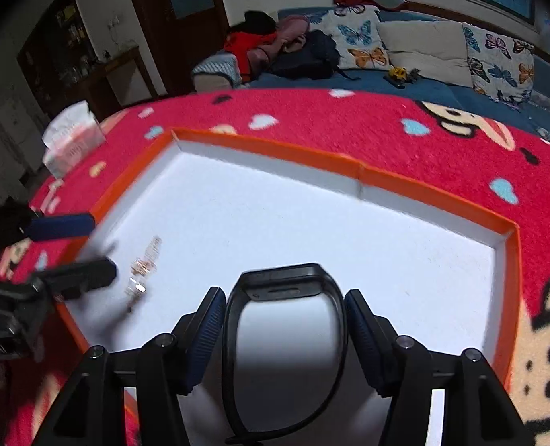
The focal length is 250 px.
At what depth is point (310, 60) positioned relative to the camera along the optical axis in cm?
105.4

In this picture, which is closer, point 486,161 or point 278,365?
point 278,365

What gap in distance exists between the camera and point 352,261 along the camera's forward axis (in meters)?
0.147

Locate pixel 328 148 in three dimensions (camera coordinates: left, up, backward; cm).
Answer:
(-4.8, 6.8, -21.6)

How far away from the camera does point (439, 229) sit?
147 mm

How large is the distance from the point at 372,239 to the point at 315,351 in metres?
0.080

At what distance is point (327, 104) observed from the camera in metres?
0.268

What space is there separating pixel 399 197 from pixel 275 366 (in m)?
0.134

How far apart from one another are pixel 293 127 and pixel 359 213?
0.130 meters

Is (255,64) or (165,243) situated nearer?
(165,243)

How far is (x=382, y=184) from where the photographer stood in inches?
6.19

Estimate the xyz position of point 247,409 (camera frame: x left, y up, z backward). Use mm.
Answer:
(15, -100, -104)

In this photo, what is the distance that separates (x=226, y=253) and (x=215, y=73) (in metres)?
1.178

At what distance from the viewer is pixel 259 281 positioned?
11.8 centimetres

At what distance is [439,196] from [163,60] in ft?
8.707

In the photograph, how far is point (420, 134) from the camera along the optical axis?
0.694 feet

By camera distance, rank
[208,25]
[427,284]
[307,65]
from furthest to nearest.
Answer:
[208,25], [307,65], [427,284]

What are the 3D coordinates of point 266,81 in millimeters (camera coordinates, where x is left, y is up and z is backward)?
(50, 736, -1136)

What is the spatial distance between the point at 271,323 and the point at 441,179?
176 mm

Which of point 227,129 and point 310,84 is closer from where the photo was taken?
point 227,129

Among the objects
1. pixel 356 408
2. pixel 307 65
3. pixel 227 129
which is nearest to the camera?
pixel 356 408

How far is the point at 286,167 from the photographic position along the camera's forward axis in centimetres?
19.4

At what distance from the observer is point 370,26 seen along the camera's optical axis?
41.74 inches
